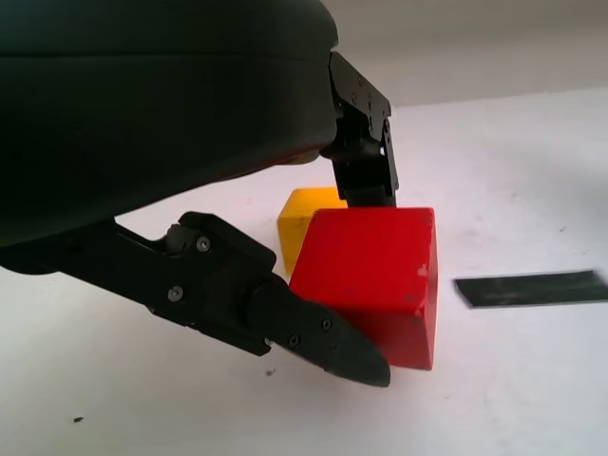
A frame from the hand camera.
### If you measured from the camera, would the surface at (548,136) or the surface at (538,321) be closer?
The surface at (538,321)

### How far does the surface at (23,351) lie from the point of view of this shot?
21.5 cm

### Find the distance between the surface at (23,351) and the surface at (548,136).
50.6 cm

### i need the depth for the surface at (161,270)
8.2 cm

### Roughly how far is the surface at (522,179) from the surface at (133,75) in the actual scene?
34.7 cm

